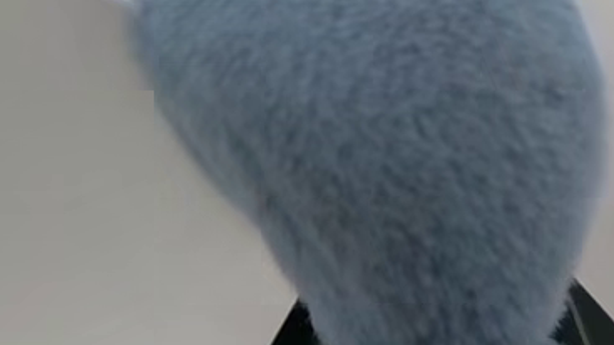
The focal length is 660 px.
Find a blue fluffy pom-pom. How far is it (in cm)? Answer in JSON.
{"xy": [385, 153], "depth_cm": 6.2}
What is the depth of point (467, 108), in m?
0.063
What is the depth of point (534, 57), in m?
0.066
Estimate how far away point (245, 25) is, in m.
0.069
